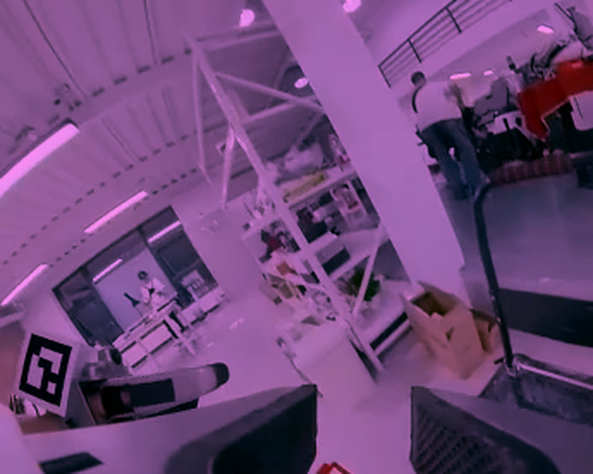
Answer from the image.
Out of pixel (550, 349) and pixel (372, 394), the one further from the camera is pixel (372, 394).
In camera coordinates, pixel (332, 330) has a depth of 1.210m.
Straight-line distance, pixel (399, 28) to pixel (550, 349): 8.405m.
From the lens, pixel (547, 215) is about 1.147m away.
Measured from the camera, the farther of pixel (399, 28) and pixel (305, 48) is pixel (399, 28).
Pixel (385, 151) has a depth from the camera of 1.123m.
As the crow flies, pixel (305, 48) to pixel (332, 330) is 1.370m.
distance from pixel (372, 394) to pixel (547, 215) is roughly 1.546m
